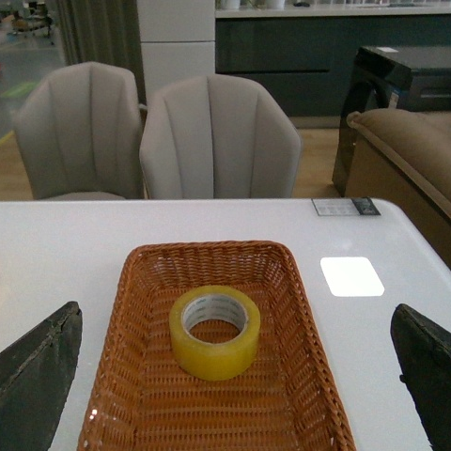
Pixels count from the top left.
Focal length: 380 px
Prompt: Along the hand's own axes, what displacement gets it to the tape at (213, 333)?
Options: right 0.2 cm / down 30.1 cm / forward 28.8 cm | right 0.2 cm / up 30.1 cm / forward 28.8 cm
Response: right 0.2 cm / down 30.1 cm / forward 28.8 cm

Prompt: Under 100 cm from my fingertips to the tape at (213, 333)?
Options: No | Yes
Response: Yes

